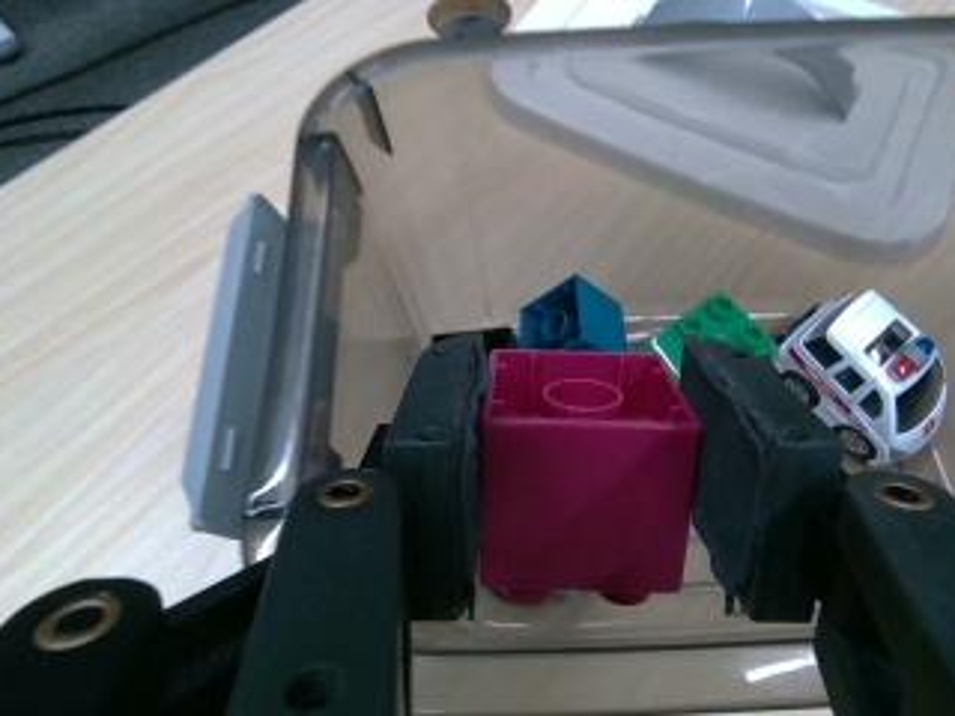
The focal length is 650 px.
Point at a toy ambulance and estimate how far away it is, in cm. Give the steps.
Position in the image: (863, 368)
Edges: (814, 312), (931, 439)
Size in the image = sqrt((931 - 814)**2 + (439 - 312)**2) = 173 px
Physical size ~ 6.3 cm
Distance = focal length * physical size / size in the image = 650 * 6.3 / 173 = 23.7 cm
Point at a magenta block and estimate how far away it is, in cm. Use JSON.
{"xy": [583, 478], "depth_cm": 9.0}
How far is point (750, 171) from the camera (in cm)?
30.0
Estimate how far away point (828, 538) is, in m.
0.07
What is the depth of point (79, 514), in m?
0.25
